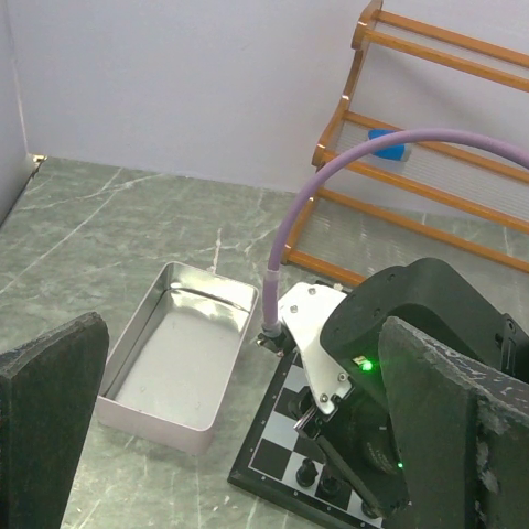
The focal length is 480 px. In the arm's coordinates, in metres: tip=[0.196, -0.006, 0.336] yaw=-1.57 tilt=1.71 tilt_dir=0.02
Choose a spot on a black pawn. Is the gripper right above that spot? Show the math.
Black pawn: pixel (305, 474)
Where the gripper would land: below the picture
Offset right in the picture ≈ 0.108 m
Offset up in the picture ≈ 0.091 m
Picture right, in the arm's axes = (cos(yaw), sin(yaw)) = (cos(-1.57), sin(-1.57)) = (0.001, -1.000)
Picture up, in the arm's axes = (-sin(yaw), cos(yaw)) = (1.000, 0.001)
Move = offset right × picture right + offset up × picture up = 0.108 × (0.001, -1.000) + 0.091 × (1.000, 0.001) = (0.091, -0.108) m
Goal = tip + move = (0.196, -0.006) + (0.091, -0.108) = (0.287, -0.114) m
Length of the move = √(0.091² + (-0.108)²) = 0.141 m
Lined up (within 0.02 m)? 0.141 ≥ 0.02, so no
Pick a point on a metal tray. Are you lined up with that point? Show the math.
Metal tray: pixel (173, 357)
Where the gripper would land: below the picture
Offset right in the picture ≈ -0.029 m
Offset up in the picture ≈ 0.217 m
Picture right, in the arm's axes = (cos(yaw), sin(yaw)) = (cos(-1.57), sin(-1.57)) = (0.001, -1.000)
Picture up, in the arm's axes = (-sin(yaw), cos(yaw)) = (1.000, 0.001)
Move = offset right × picture right + offset up × picture up = -0.029 × (0.001, -1.000) + 0.217 × (1.000, 0.001) = (0.217, 0.029) m
Goal = tip + move = (0.196, -0.006) + (0.217, 0.029) = (0.413, 0.023) m
Length of the move = √(0.217² + 0.029²) = 0.219 m
Lined up (within 0.02 m)? 0.219 ≥ 0.02, so no
